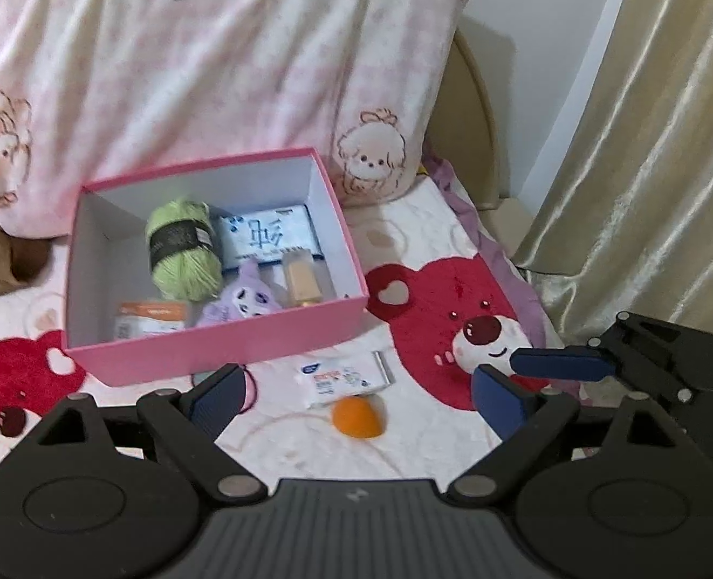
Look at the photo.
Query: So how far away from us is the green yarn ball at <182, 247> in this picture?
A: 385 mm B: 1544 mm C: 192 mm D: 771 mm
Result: A
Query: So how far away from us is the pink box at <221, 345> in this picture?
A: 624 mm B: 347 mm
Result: B
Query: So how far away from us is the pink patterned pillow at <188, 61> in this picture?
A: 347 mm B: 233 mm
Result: A
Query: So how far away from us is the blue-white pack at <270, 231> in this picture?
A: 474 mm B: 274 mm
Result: A
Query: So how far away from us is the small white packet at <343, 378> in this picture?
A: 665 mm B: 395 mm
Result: B
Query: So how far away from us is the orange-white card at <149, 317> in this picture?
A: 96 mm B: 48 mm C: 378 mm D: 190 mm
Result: C
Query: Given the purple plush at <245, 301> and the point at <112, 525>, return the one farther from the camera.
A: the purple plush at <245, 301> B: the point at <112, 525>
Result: A
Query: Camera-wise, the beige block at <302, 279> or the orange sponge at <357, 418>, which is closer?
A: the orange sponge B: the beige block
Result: A
